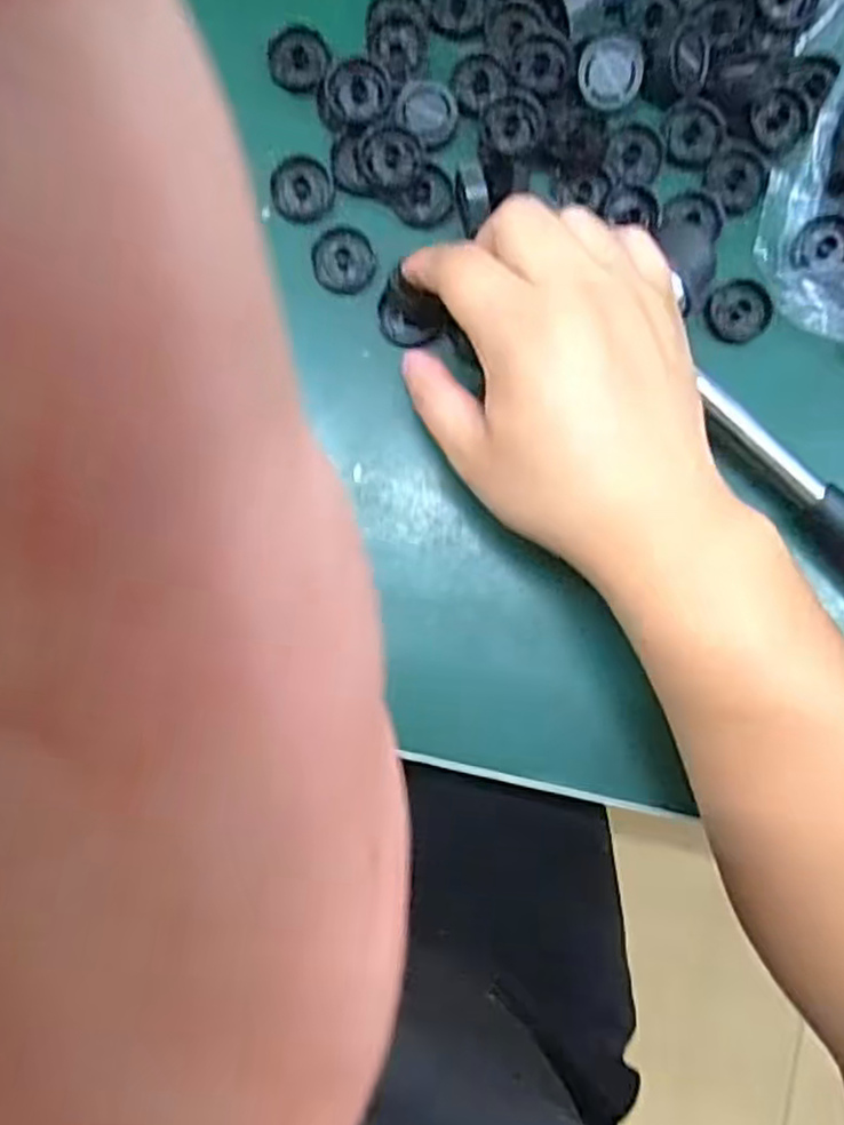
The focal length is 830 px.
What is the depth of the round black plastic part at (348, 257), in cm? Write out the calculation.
Edges: (344, 226), (344, 295)
True size ≈ 2.8 cm
Size in pixels = 295 - 226 = 69 px
Distance from the camera = focal length · true size / size in pixels = 830 · 2.8 / 69 = 33.7 cm
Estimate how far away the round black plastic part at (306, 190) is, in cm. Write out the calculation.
Edges: (302, 155), (302, 224)
True size ≈ 2.8 cm
Size in pixels = 224 - 155 = 69 px
Distance from the camera = focal length · true size / size in pixels = 830 · 2.8 / 69 = 33.7 cm
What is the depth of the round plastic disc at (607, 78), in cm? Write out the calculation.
Edges: (611, 34), (611, 112)
True size ≈ 3.1 cm
Size in pixels = 112 - 34 = 78 px
Distance from the camera = focal length · true size / size in pixels = 830 · 3.1 / 78 = 33.0 cm
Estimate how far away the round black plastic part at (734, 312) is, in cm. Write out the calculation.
Edges: (703, 312), (774, 312)
True size ≈ 2.9 cm
Size in pixels = 774 - 703 = 71 px
Distance from the camera = focal length · true size / size in pixels = 830 · 2.9 / 71 = 33.9 cm
